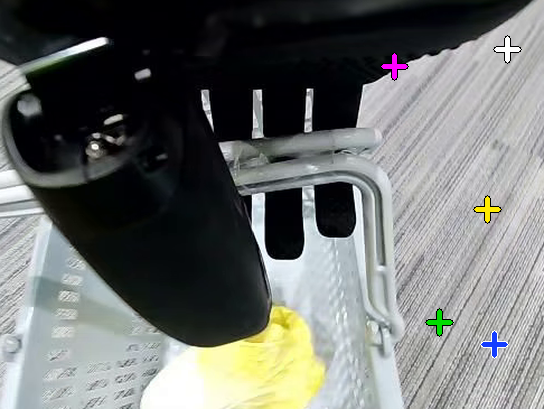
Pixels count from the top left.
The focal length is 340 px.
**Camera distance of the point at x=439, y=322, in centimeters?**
Approximately 62.1 cm.

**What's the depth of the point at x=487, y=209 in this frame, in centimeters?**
Approximately 72.7 cm.

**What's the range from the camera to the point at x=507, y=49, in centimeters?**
Approximately 97.7 cm.

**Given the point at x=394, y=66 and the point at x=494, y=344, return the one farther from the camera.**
The point at x=494, y=344.

